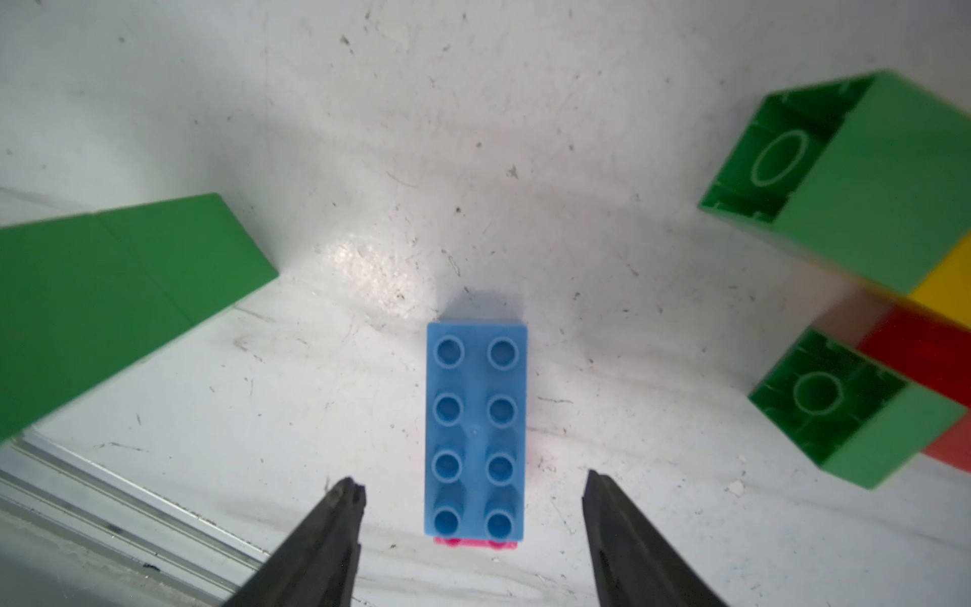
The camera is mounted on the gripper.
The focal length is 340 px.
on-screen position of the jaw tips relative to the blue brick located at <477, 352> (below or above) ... below
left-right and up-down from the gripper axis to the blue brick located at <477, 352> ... 0.000 m to the right, 0.029 m up
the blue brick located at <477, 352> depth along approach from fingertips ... 0.024 m
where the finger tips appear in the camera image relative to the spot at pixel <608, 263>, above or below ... below
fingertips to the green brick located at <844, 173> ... 0.112 m
